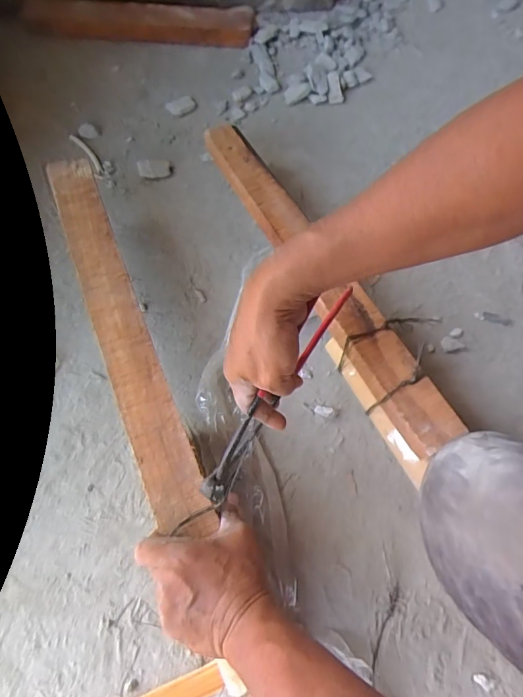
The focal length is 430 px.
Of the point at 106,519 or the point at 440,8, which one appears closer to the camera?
the point at 106,519

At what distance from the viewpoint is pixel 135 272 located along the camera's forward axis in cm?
63.6

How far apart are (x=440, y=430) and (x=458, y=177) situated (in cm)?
27.8

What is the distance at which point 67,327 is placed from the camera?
598 mm

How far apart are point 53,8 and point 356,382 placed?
0.845 metres

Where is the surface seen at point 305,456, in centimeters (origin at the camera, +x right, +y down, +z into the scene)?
(5.4, 13.4, 53.3)

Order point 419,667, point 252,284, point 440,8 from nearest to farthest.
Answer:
point 252,284 → point 419,667 → point 440,8

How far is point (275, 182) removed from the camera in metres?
0.601

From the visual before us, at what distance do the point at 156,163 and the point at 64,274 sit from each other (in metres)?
0.234

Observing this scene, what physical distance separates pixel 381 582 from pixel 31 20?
1069mm

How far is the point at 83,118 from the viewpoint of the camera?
72.3 centimetres

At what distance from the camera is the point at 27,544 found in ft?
1.598

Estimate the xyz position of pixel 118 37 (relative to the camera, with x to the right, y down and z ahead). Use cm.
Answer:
(-26.0, -56.7, 78.7)

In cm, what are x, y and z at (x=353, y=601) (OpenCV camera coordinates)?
(10.2, 28.1, 48.0)

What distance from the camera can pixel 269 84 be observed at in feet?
2.573

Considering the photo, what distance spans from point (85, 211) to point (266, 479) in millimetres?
403

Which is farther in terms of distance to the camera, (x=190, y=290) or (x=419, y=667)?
(x=190, y=290)

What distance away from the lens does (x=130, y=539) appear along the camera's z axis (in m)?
0.498

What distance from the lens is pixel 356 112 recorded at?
0.780m

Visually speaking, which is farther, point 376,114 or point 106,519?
point 376,114

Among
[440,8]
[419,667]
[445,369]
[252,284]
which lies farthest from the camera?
[440,8]

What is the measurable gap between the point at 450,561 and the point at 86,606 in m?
0.378

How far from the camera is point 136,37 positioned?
2.598 feet
